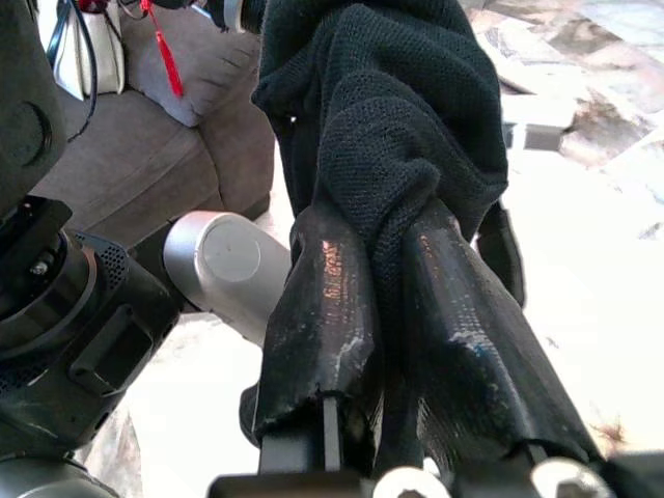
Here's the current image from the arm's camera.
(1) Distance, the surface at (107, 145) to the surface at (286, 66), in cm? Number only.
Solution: 77.0
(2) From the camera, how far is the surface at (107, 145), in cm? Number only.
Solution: 76.4
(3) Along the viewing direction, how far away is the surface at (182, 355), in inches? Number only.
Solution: 38.1
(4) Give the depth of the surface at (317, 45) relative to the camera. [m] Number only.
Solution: 0.109
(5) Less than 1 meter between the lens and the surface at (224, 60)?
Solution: Yes
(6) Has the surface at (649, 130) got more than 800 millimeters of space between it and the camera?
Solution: Yes
